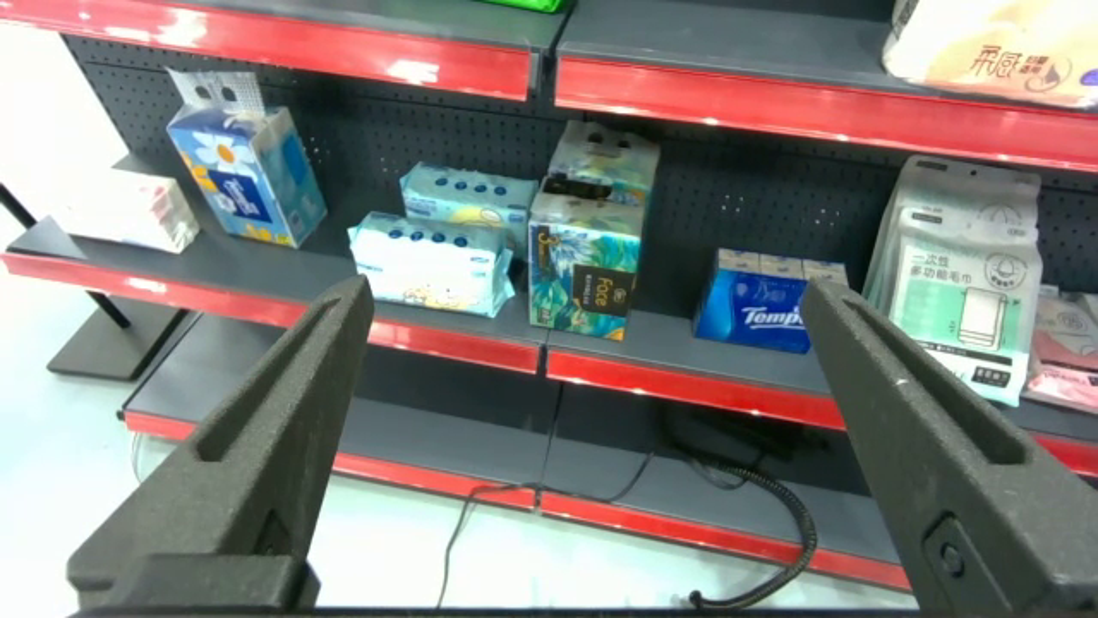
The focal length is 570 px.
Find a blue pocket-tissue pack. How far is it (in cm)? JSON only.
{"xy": [237, 143], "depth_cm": 72.2}
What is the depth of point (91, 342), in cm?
123.2
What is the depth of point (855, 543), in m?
0.940
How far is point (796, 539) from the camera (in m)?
0.940
